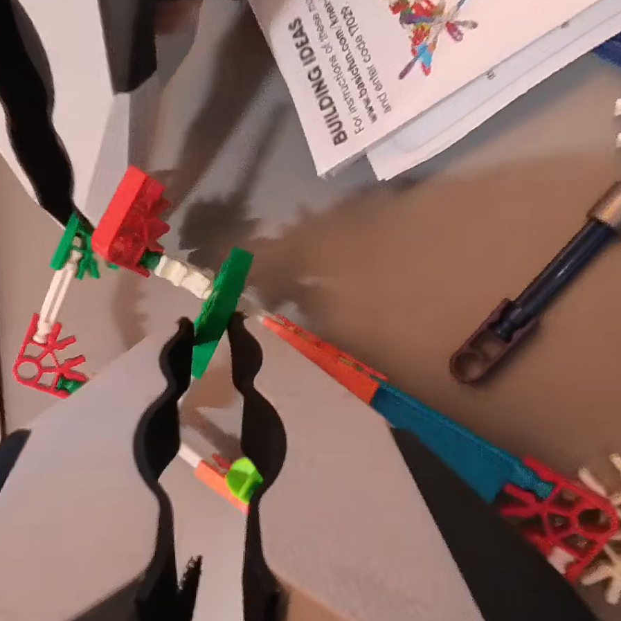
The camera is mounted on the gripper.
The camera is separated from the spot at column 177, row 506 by 7.6 inches.
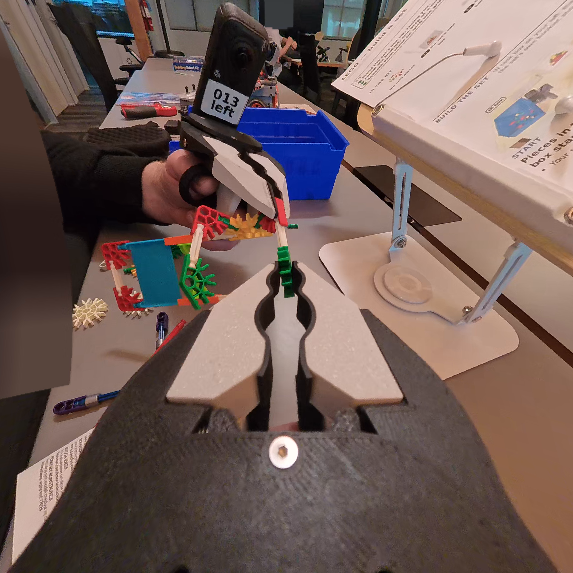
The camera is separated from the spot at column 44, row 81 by 123.4 inches.
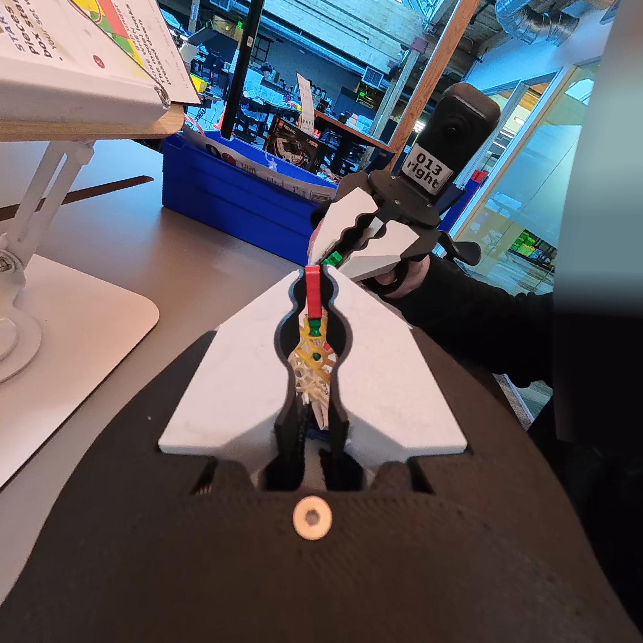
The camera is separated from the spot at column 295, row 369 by 7.1 inches.
